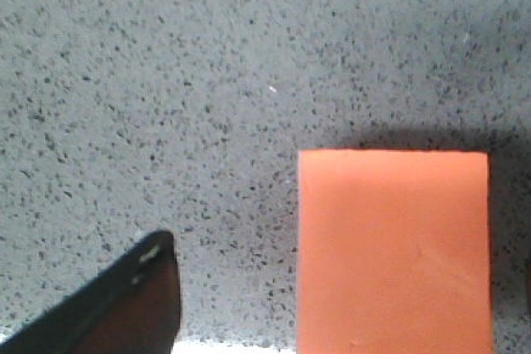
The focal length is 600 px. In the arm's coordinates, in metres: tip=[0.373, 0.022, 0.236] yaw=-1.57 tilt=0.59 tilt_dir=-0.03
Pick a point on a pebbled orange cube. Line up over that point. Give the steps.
Pebbled orange cube: at (392, 291)
Going straight down, the gripper lands at: (362, 264)
Gap right in the picture ≈ 0.009 m
Gap up in the picture ≈ -0.008 m
Picture right, in the arm's axes = (cos(yaw), sin(yaw)) = (cos(-1.57), sin(-1.57)) = (0.001, -1.000)
Picture up, in the arm's axes = (-sin(yaw), cos(yaw)) = (1.000, 0.001)
Move = gap right · picture right + gap up · picture up = 0.009 · (0.001, -1.000) + (-0.008) · (1.000, 0.001) = (-0.008, -0.009) m
New position = tip + move = (0.373, 0.022) + (-0.008, -0.009) = (0.365, 0.013) m
Distance to move = √((-0.008)² + (-0.009)²) = 0.012 m
Lined up already (within 0.02 m)? 0.012 < 0.02, so yes
